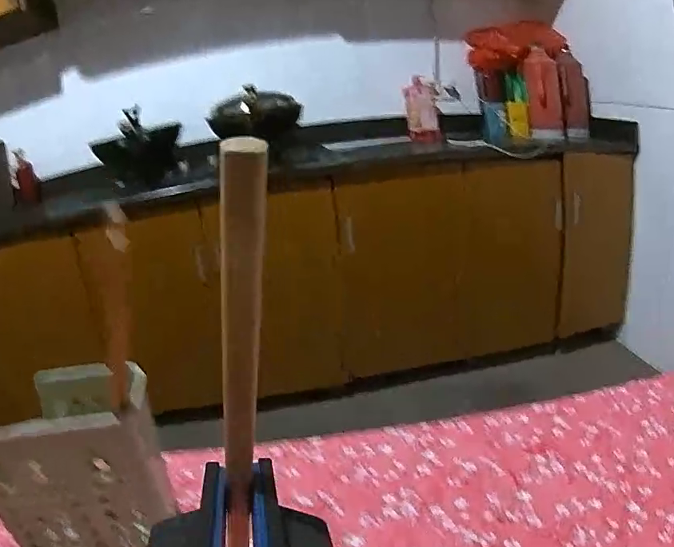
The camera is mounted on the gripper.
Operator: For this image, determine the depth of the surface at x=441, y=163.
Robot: The surface at x=441, y=163 has a depth from the camera of 144 centimetres.
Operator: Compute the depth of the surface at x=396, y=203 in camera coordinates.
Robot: The surface at x=396, y=203 is at a depth of 145 centimetres.
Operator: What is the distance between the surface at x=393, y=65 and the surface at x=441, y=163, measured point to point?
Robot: The distance of the surface at x=393, y=65 from the surface at x=441, y=163 is about 68 centimetres.
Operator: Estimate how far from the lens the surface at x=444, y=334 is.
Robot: Seen from the camera, the surface at x=444, y=334 lies at a depth of 162 centimetres.
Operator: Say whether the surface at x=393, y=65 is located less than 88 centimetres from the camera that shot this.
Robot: No
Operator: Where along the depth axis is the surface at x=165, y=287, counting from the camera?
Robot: The depth of the surface at x=165, y=287 is 137 centimetres.
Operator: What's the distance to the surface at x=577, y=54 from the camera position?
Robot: The surface at x=577, y=54 has a depth from the camera of 175 centimetres.
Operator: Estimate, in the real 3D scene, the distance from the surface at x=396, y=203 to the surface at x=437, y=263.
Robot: A straight line from the surface at x=396, y=203 to the surface at x=437, y=263 would be 23 centimetres long.
